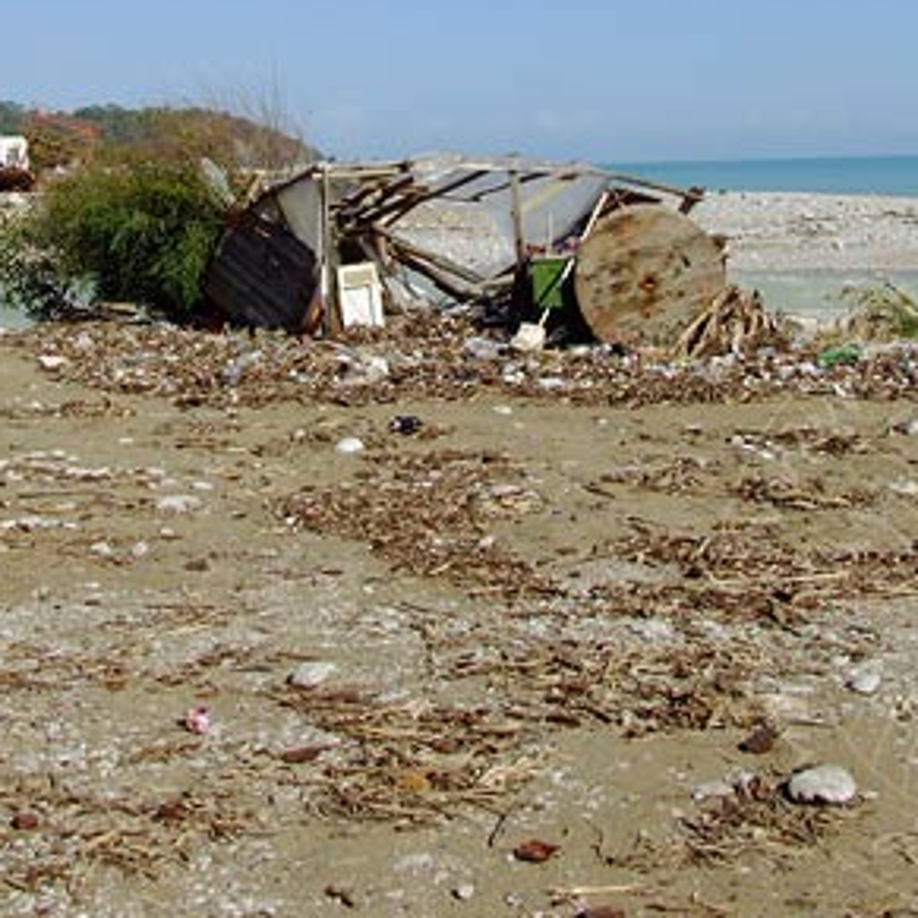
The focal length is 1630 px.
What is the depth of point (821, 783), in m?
4.215
